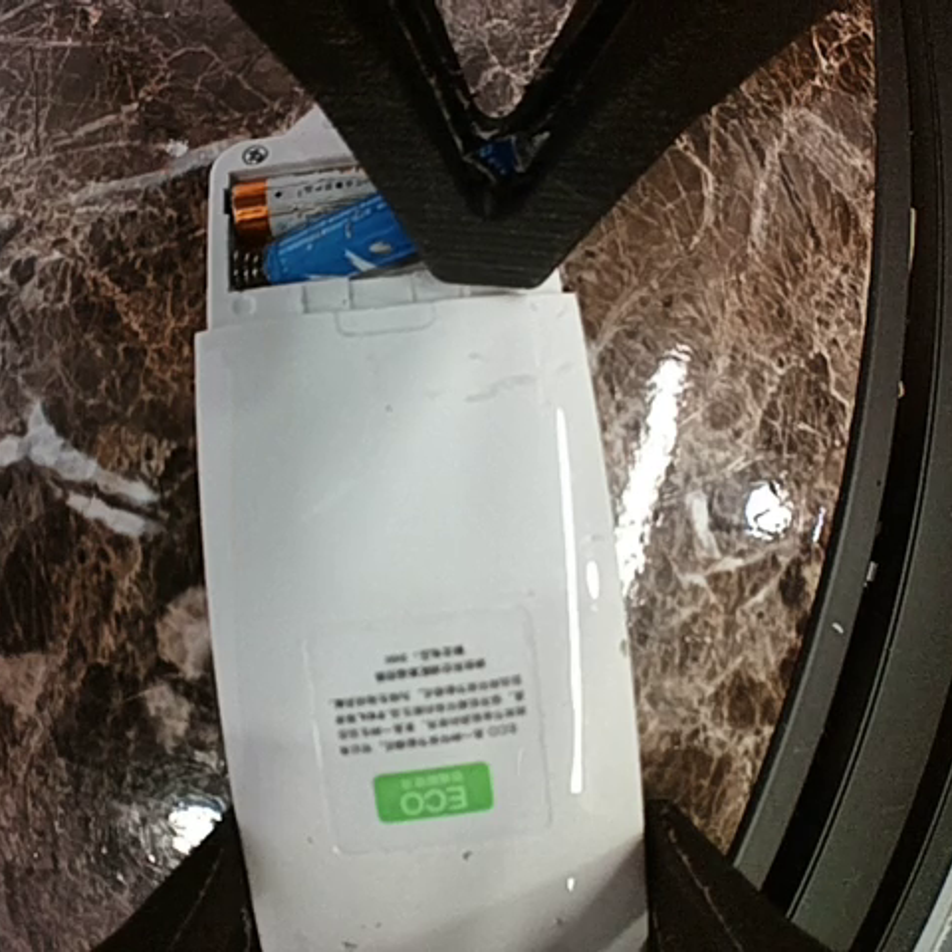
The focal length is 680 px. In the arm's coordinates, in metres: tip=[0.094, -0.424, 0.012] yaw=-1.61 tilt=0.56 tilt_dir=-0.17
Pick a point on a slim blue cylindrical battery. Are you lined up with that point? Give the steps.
Slim blue cylindrical battery: at (359, 238)
Where the gripper would land: (453, 839)
Offset right in the image ≈ -0.012 m
Offset up in the image ≈ 0.088 m
Image right, in the arm's axes = (cos(yaw), sin(yaw)) = (cos(-1.61), sin(-1.61)) = (-0.039, -0.999)
Image up, in the arm's axes = (-sin(yaw), cos(yaw)) = (0.999, -0.039)
Move = offset right * image right + offset up * image up = -0.012 * (-0.039, -0.999) + 0.088 * (0.999, -0.039) = (0.088, 0.009) m
Goal = tip + move = (0.094, -0.424) + (0.088, 0.009) = (0.182, -0.415) m
Length of the move = sqrt(0.088^2 + 0.009^2) = 0.088 m
Lined up (within 0.02 m)? 0.088 >= 0.02, so no
